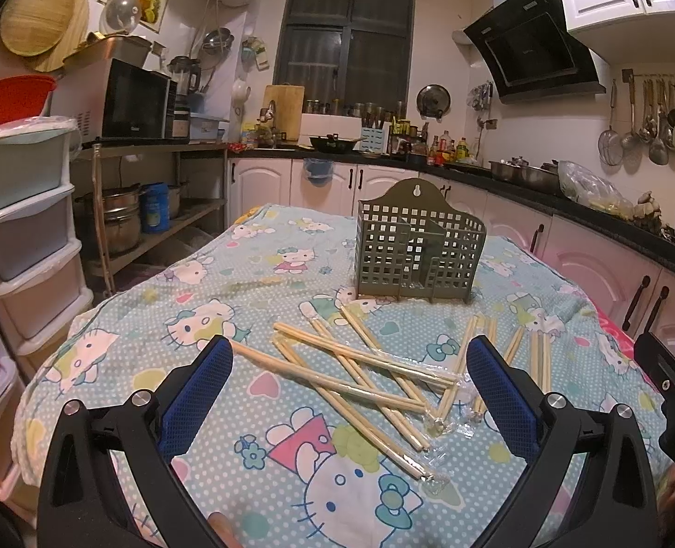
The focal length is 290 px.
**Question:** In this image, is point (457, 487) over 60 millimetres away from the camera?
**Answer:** yes

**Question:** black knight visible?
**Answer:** no

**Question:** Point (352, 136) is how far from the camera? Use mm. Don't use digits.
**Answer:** two thousand seventy-eight millimetres

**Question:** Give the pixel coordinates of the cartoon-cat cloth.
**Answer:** (209, 286)

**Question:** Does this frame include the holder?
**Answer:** yes

